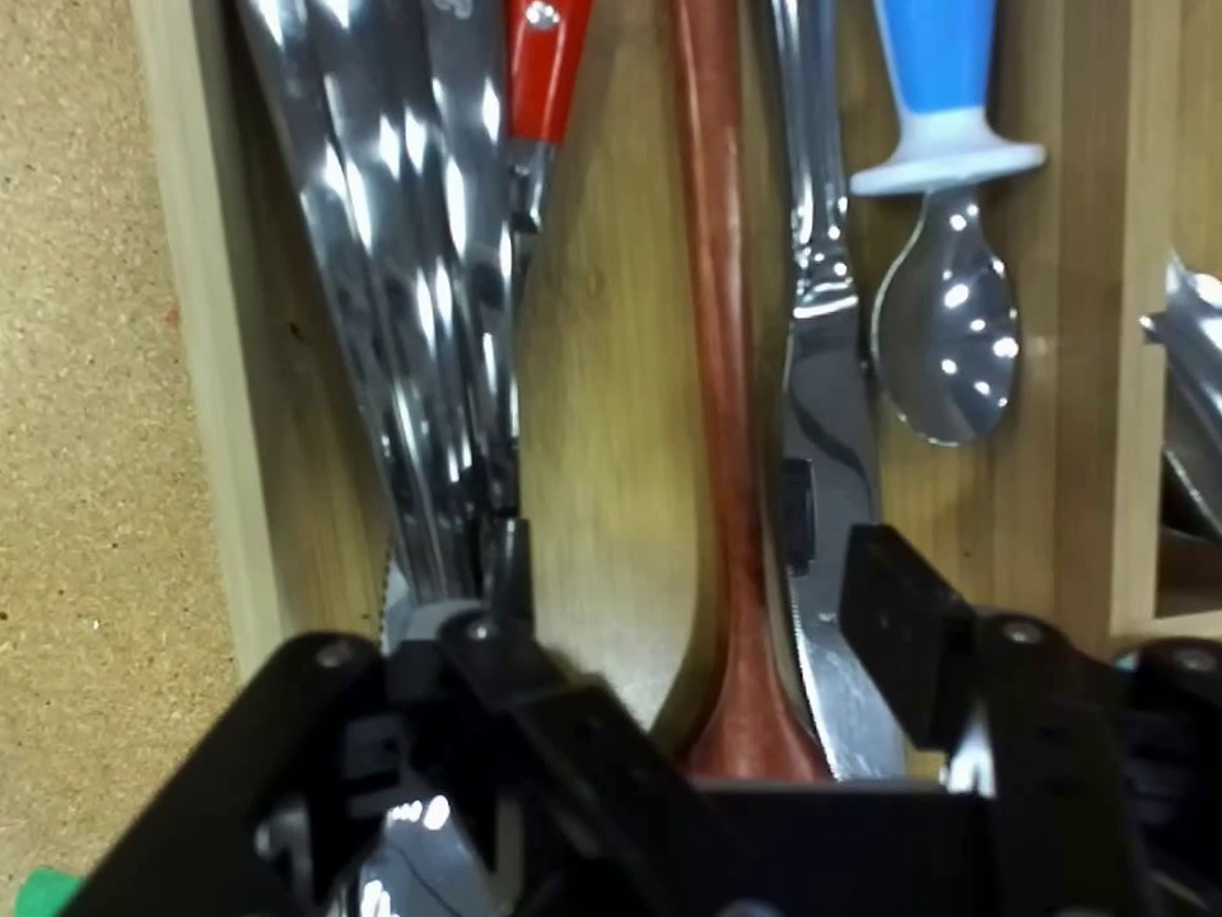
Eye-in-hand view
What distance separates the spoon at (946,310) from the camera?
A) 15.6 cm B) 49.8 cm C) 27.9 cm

A

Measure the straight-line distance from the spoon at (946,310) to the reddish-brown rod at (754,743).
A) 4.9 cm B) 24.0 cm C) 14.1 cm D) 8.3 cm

D

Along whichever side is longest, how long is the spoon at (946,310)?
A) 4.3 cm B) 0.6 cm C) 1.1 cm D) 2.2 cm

A

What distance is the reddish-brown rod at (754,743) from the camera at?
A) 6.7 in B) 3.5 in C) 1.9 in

A

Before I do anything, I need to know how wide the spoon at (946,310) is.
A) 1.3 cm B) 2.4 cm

B

